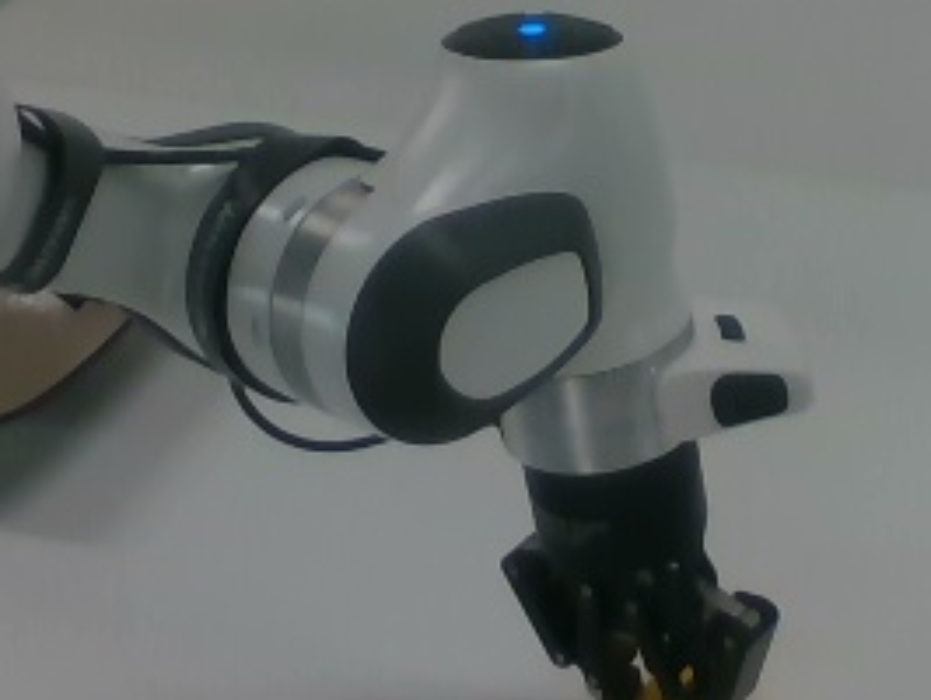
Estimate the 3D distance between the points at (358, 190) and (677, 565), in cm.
22.8
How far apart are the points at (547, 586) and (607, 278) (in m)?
0.204
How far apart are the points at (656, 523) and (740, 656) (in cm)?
6.8
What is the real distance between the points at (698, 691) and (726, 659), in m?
0.041
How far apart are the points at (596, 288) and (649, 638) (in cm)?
18.4
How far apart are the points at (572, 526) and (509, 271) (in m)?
0.163
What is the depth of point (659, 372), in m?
0.836
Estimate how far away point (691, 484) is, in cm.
88.2
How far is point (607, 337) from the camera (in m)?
0.823
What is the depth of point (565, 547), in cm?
87.9
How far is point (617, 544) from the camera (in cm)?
87.0
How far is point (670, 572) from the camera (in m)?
0.890
